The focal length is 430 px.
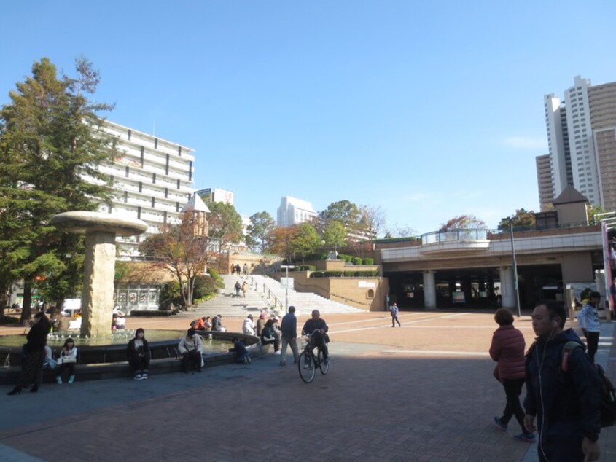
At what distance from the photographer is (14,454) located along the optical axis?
16.4 feet

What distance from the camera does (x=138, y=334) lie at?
973cm

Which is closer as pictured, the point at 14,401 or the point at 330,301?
the point at 14,401

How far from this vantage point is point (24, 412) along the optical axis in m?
6.80

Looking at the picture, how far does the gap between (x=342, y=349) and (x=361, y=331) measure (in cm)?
710

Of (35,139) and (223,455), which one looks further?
(35,139)

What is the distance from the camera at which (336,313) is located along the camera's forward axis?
3628 centimetres

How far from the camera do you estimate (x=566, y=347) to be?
2.95 m

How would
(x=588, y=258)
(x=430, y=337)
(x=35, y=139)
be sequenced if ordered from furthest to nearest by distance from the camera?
(x=588, y=258) > (x=35, y=139) > (x=430, y=337)

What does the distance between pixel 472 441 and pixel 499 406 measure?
1.94 meters

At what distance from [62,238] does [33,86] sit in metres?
11.5

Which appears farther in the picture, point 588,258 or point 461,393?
point 588,258

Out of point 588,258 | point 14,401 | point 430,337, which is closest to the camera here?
point 14,401

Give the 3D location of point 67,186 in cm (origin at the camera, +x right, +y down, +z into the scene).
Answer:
(-1531, -280, 2711)

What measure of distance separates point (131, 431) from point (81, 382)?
4145 mm

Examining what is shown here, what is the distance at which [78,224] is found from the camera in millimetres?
13775

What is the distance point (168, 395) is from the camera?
805 centimetres

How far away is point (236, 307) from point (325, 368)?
25.3m

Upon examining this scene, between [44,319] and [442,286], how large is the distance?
197 ft

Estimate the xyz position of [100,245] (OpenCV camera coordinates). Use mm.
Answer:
(-7010, 509, 14423)

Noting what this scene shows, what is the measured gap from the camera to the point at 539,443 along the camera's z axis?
2.98 meters

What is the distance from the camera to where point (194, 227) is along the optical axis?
37.3m

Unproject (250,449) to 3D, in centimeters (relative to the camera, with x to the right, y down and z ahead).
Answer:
(-69, 263, 510)
